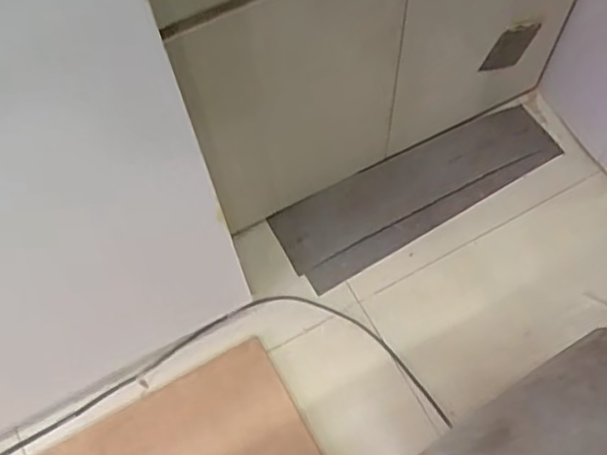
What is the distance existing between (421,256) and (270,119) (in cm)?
38.9

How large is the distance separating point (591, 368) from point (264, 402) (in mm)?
504

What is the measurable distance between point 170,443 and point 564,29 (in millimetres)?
989

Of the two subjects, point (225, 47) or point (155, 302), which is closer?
point (225, 47)

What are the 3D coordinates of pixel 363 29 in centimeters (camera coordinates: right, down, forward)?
(8.5, -27.9, 91.9)

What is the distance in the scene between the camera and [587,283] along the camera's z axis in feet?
3.783

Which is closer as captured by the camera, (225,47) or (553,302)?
(225,47)

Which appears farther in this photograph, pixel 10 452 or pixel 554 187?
pixel 554 187

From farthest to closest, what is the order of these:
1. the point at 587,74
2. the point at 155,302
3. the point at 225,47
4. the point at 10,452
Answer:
the point at 587,74 → the point at 10,452 → the point at 155,302 → the point at 225,47

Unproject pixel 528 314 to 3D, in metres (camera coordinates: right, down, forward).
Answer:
(0.397, 0.154, 1.140)

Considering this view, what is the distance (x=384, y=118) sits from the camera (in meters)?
1.147

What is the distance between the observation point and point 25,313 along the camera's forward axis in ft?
2.724

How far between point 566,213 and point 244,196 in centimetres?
61.1

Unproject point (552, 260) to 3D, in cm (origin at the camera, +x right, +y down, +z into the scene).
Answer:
(45.6, 6.0, 118.5)

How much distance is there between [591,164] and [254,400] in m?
0.788

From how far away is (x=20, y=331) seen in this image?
2.816 feet

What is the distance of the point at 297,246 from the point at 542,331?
456 mm

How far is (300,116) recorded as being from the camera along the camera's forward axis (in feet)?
3.415

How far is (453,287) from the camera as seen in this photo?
1.164 meters

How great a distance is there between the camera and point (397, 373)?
43.94 inches

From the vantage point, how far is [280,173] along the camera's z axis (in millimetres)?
1141

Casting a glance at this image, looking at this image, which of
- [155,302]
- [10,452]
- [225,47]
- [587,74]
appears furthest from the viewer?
[587,74]

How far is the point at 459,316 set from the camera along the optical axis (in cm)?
114.4
